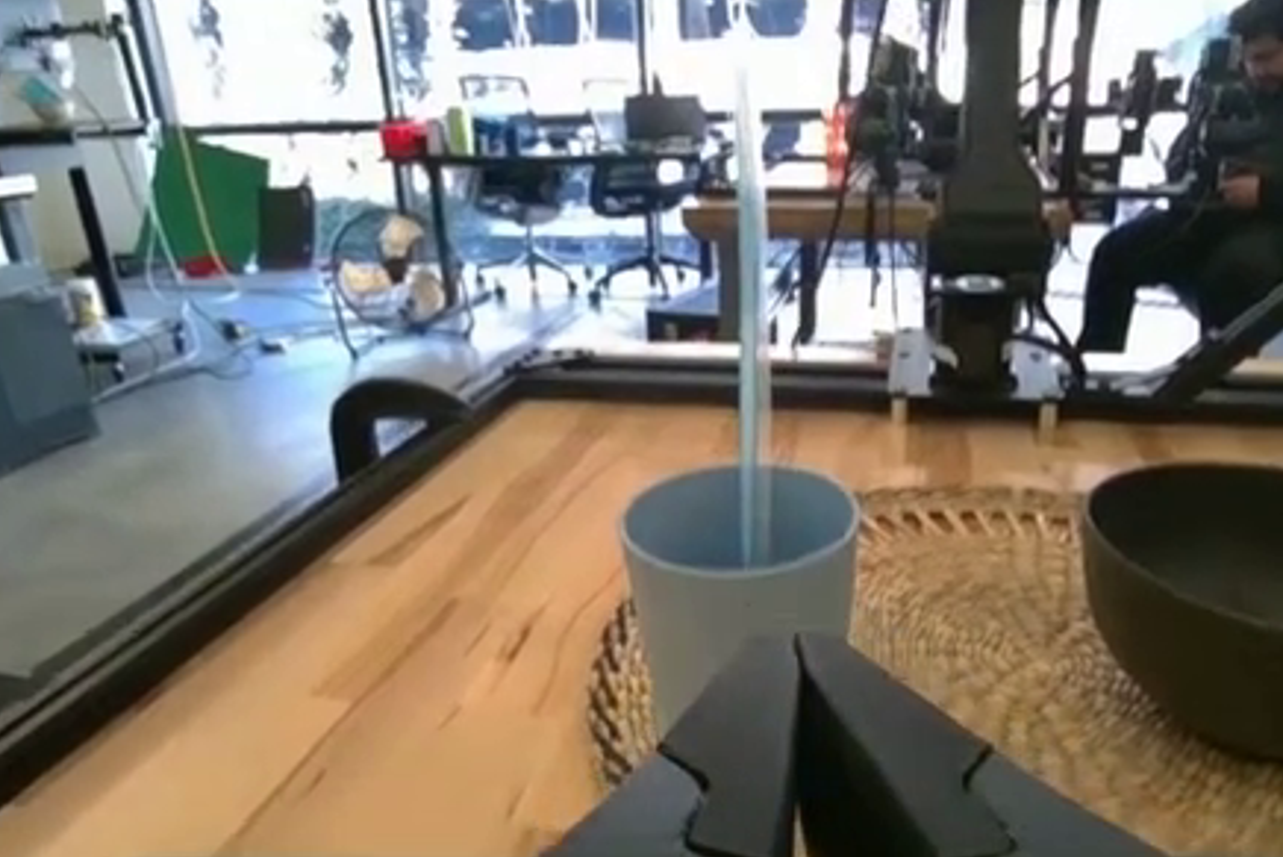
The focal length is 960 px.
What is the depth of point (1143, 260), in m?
2.454
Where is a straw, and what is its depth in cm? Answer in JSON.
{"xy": [751, 478], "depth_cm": 34.0}
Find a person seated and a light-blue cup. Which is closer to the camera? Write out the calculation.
Person seated: at (1216, 248), depth ≈ 231.1 cm
Light-blue cup: at (713, 602), depth ≈ 28.5 cm
Comparison: 28.5 < 231.1
Closer: light-blue cup
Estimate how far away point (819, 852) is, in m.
0.090
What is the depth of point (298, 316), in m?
4.460
